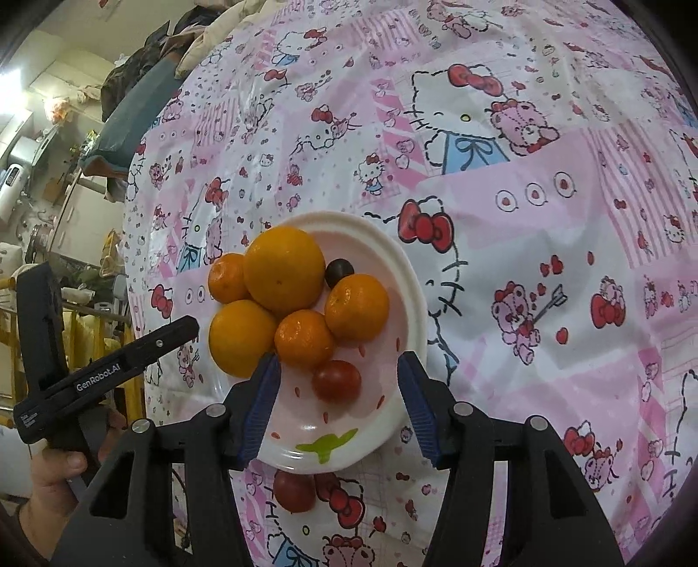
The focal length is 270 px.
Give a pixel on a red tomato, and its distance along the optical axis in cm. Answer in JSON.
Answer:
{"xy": [337, 380], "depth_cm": 16.3}

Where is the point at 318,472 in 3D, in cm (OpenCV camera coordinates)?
(-1.3, 11.6, 14.4)

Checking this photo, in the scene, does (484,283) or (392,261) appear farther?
(392,261)

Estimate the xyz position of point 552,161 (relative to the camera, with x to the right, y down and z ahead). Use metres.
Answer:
(0.142, -0.086, 0.121)

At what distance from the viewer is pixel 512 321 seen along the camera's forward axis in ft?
0.46

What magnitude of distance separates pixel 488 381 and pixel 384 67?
0.32 metres

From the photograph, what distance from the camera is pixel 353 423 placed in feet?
0.54

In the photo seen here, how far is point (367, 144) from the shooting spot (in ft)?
0.69

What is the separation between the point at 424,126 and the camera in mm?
184

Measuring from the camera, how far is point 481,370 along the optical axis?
13.8cm

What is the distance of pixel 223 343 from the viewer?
0.18m

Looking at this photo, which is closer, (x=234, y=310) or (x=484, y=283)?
(x=484, y=283)

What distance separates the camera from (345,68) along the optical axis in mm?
235

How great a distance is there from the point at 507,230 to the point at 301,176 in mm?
185

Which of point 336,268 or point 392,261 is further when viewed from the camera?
point 336,268

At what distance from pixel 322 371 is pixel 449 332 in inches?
3.32

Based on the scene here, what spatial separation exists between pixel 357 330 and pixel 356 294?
0.02m

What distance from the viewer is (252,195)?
26.1 cm
